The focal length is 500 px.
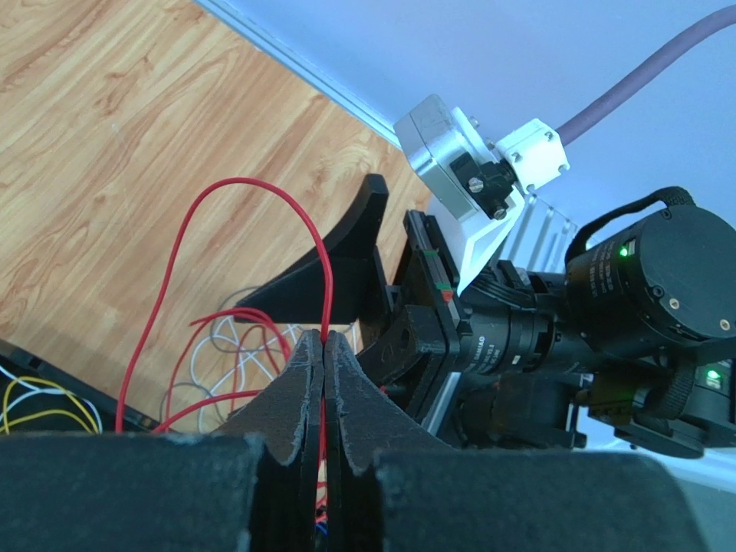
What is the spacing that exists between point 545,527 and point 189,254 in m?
0.491

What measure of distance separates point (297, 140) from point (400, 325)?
41.5 cm

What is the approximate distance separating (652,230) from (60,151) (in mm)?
491

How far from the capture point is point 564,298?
0.820ft

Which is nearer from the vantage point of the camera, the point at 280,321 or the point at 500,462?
the point at 500,462

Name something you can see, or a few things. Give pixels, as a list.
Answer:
- red cable [329, 287]

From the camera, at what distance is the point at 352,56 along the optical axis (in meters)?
0.619

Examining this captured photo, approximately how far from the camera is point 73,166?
458 millimetres

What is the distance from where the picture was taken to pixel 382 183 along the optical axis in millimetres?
274

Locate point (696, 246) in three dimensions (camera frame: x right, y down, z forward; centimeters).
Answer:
(13.0, -1.2, 20.8)

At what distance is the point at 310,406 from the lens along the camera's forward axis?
3.47 inches

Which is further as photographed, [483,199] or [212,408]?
[212,408]

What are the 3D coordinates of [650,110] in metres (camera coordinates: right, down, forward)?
(0.286, -0.168, 0.530)

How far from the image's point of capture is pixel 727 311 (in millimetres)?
201

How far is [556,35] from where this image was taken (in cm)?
50.3

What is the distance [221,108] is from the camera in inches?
21.23

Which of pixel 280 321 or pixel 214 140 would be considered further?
pixel 214 140

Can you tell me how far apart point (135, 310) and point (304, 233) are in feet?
0.628
